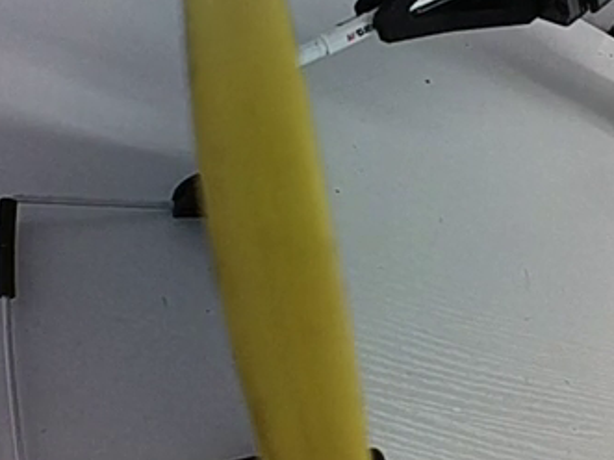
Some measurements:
Input: I'm trying to tell which is farther from the camera, the point at [145, 423] or the point at [104, 167].
Output: The point at [104, 167].
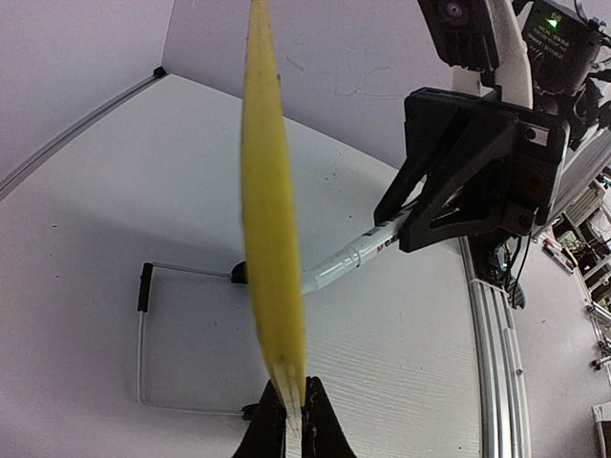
Input: I'm trying to tell which is farther from the camera, the point at [179, 407] or the point at [511, 26].
Output: The point at [179, 407].
